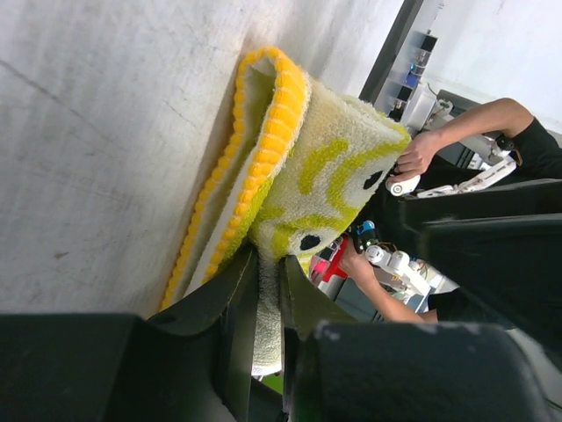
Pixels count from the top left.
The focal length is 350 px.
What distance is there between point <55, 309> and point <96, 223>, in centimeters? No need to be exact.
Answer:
Straight line: 2 centimeters.
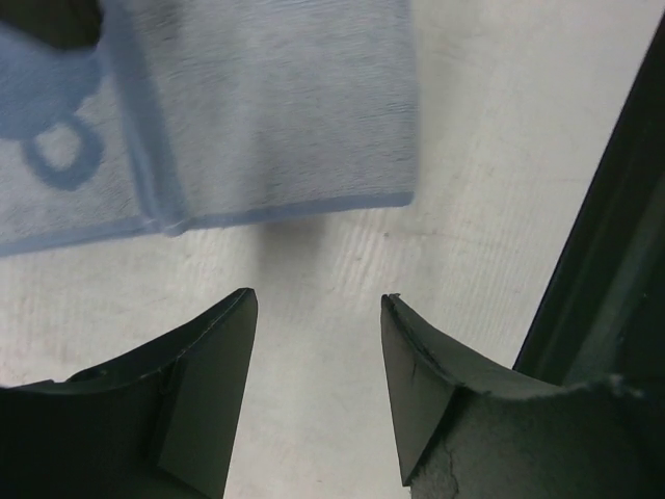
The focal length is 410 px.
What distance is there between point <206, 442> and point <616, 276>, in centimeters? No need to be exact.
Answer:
Straight line: 26 centimeters.
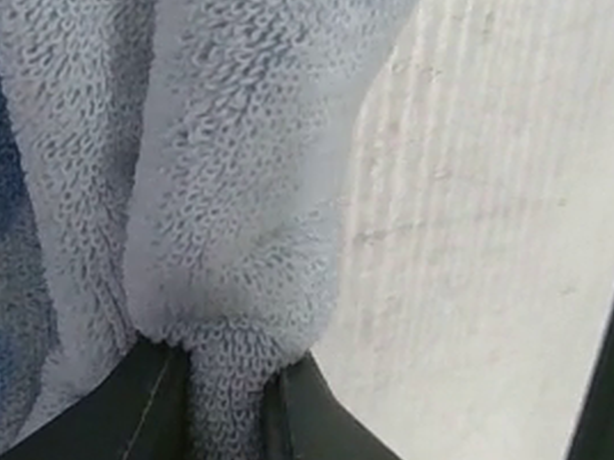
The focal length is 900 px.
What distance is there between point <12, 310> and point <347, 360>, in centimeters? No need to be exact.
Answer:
Straight line: 7 centimeters.
